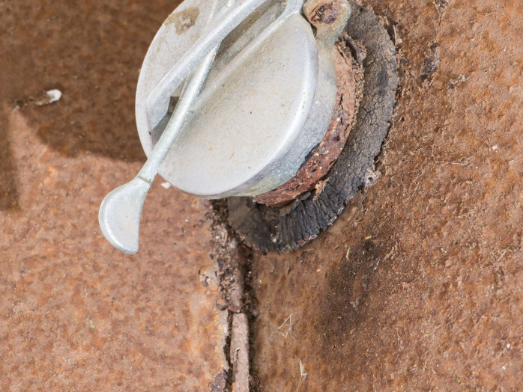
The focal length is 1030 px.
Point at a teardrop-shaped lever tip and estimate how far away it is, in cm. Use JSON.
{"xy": [124, 215], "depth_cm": 35.7}
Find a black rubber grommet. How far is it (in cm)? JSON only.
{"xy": [346, 164], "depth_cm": 40.3}
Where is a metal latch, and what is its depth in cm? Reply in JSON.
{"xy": [232, 75], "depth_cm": 38.3}
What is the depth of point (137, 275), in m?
0.438
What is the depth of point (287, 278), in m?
0.428
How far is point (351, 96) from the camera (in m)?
0.405
